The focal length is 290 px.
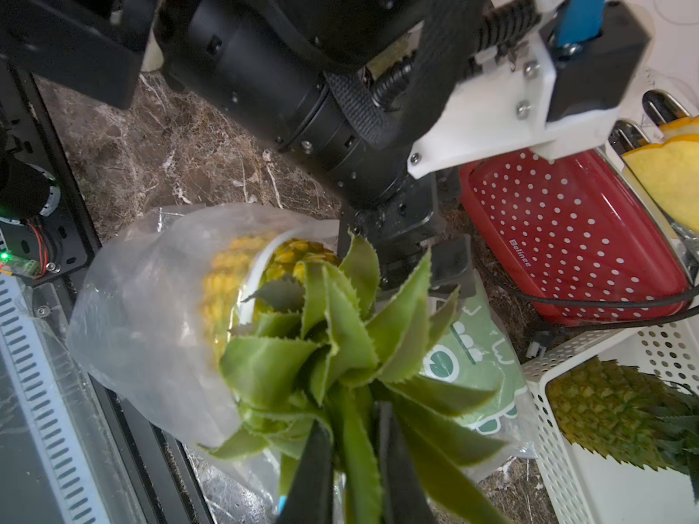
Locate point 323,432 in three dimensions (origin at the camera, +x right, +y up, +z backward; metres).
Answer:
(-0.007, -0.044, -0.082)

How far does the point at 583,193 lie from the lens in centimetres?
29.4

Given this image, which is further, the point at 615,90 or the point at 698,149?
the point at 698,149

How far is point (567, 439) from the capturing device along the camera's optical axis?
1.275ft

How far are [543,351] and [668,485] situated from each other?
29.1 centimetres

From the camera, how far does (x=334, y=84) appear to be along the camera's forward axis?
116mm

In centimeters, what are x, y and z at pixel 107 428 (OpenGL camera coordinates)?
(-28.2, -18.1, -34.8)

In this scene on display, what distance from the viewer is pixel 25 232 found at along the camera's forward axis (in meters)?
0.353

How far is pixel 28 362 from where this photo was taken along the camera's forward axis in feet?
1.131

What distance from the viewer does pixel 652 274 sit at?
28.5cm

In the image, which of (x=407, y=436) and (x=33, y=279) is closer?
(x=407, y=436)

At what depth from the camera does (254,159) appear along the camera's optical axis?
421mm

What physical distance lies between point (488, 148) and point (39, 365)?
0.499 metres

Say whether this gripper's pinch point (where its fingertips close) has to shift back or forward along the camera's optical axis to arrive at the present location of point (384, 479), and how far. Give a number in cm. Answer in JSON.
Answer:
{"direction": "back", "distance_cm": 2.9}

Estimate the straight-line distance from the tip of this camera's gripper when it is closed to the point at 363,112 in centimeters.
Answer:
11.1

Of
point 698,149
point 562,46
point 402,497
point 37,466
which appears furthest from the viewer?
point 37,466

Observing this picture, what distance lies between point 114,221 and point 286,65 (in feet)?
1.275

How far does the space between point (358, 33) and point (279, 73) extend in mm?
39

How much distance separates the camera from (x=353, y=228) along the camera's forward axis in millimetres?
176

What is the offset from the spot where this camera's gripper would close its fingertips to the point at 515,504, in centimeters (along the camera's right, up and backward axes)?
(23.1, -26.8, -31.4)

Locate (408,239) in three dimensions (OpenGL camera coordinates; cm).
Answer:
(3.0, 1.1, -14.9)

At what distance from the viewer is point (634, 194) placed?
275 millimetres

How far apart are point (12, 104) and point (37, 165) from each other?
0.277 feet

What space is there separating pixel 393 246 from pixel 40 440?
1.490 ft

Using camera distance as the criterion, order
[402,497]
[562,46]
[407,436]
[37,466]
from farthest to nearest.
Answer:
1. [37,466]
2. [562,46]
3. [407,436]
4. [402,497]

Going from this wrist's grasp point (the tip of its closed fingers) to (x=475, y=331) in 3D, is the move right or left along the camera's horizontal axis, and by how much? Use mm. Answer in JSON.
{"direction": "right", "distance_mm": 147}

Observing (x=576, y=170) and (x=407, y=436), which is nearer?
(x=407, y=436)
